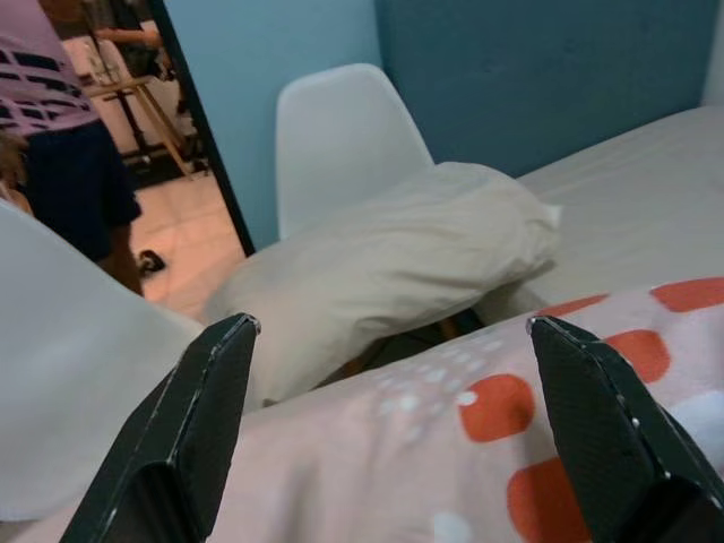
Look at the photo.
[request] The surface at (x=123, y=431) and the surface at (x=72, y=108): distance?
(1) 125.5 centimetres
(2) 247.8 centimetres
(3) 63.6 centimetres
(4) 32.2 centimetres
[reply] (1)
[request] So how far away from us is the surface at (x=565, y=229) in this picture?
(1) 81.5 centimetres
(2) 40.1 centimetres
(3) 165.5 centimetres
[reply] (1)
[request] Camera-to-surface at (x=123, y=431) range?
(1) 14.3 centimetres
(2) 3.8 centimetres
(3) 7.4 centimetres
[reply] (3)
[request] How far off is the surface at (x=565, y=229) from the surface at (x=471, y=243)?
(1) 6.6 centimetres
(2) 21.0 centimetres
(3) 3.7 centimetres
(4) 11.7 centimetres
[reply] (2)
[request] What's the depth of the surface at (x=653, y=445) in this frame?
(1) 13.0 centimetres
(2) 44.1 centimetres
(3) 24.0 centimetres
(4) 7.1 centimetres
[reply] (4)
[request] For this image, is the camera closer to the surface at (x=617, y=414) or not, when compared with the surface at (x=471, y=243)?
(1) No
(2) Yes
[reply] (2)
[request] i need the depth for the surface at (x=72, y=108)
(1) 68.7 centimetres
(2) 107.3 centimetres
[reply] (2)
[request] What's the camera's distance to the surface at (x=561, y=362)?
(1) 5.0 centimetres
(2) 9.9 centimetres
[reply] (2)
